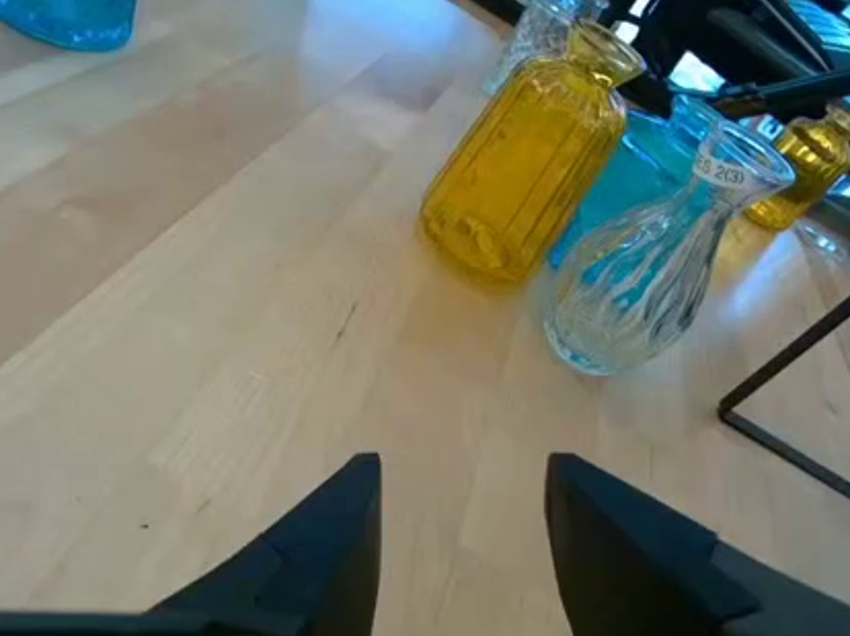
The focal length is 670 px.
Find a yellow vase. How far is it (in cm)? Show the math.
Position in the image: (528, 159)
Endpoints: (457, 259), (617, 42)
Apparent span = √((617 - 457)² + (259 - 42)²) = 270 px
Actual span ≈ 10.9 cm
Distance = focal length × actual span / apparent span = 670 × 10.9 / 270 = 27.0 cm
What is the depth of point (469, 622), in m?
0.193
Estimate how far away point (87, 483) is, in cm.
17.1
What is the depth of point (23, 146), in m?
0.240
